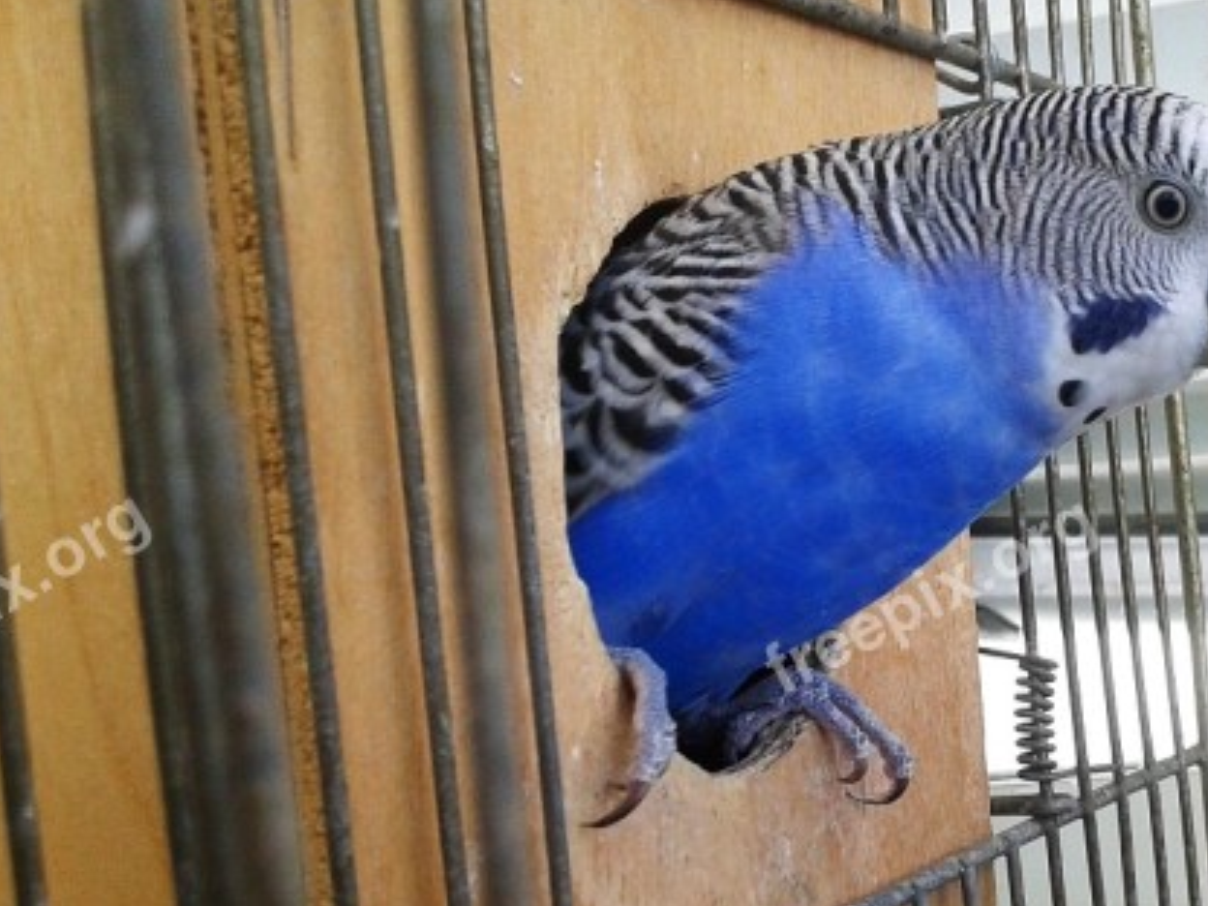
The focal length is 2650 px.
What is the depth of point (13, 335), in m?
0.22
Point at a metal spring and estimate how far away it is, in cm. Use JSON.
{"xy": [1029, 730], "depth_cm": 32.6}
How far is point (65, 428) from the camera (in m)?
0.22
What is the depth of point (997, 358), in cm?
27.7
